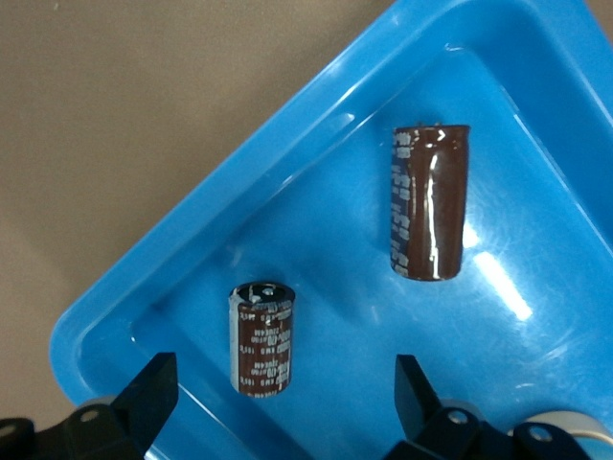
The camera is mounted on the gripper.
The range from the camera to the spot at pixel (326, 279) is 18.2 cm.
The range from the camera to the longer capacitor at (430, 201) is 13.9 cm.
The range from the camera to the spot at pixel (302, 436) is 20.9 cm.
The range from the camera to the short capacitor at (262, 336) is 15.8 cm.
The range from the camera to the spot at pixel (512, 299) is 18.1 cm.
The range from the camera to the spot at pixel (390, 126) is 16.1 cm.
